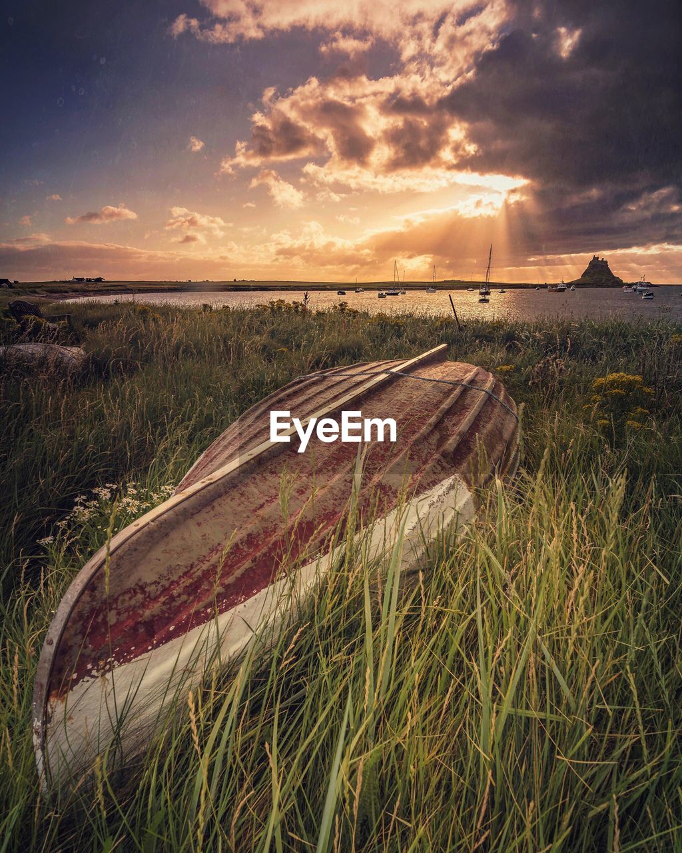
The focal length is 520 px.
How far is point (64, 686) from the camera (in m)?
2.007
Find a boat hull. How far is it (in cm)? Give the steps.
Location: (258, 545)
Edges: (33, 716), (483, 371)
Apparent size = sqrt((483 - 33)^2 + (716 - 371)^2) = 567 px
Physical size ≈ 270.0 cm
Distance from the camera = focal length * physical size / apparent size = 520 * 270.0 / 567 = 247.6 cm
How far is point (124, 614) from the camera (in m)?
2.195
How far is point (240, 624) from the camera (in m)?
2.257
